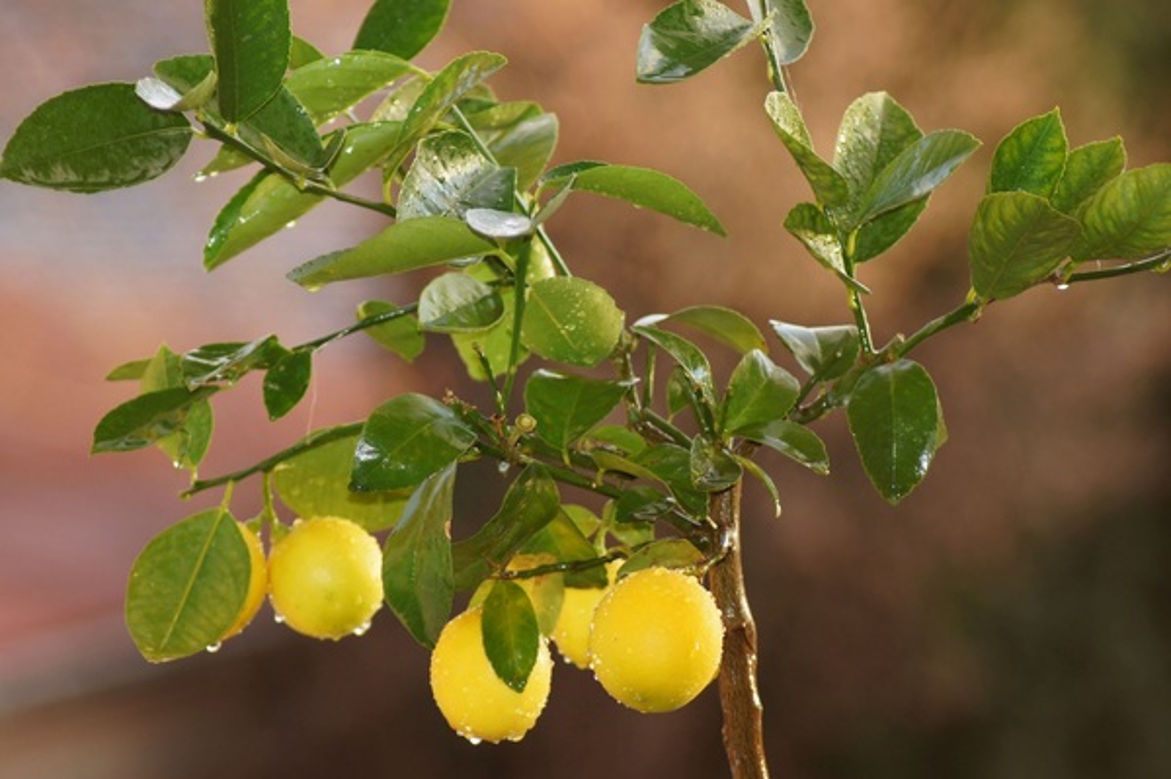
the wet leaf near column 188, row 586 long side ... 0.074 m
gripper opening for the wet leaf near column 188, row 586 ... 0.050 m
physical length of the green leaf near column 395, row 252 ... 0.078 m
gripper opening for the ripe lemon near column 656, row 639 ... 0.054 m
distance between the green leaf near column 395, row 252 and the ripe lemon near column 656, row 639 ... 0.191 m
